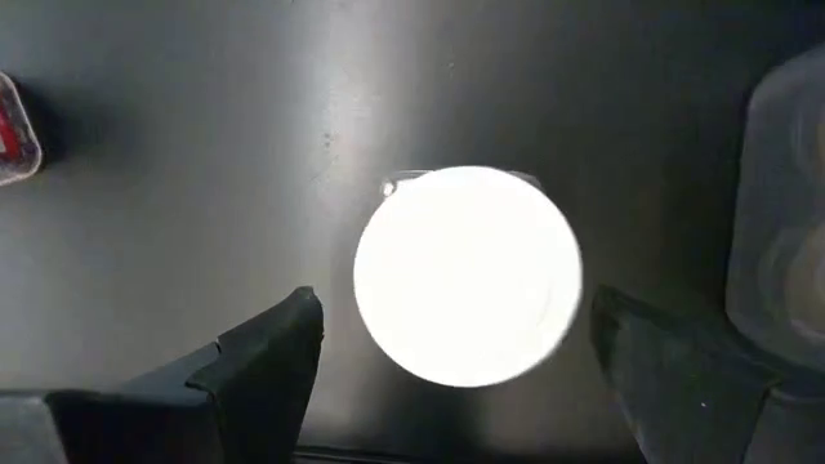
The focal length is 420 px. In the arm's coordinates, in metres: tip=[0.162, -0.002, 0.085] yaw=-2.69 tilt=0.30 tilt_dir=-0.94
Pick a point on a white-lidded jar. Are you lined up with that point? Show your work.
White-lidded jar: at (467, 273)
Going straight down, the gripper lands at: (454, 308)
Error right in the picture: about 0.002 m
Error up in the picture: about 0.013 m
Picture right, in the arm's axes = (cos(yaw), sin(yaw)) = (cos(-2.69), sin(-2.69)) = (-0.900, -0.436)
Picture up, in the arm's axes = (-sin(yaw), cos(yaw)) = (0.436, -0.900)
Move = error right * picture right + error up * picture up = 0.002 * (-0.900, -0.436) + 0.013 * (0.436, -0.900) = (0.004, -0.013) m
New position = tip + move = (0.162, -0.002) + (0.004, -0.013) = (0.166, -0.015) m
Length of the move = sqrt(0.004^2 + (-0.013)^2) = 0.014 m
Lined up (within 0.02 m)? 0.014 < 0.02, so yes
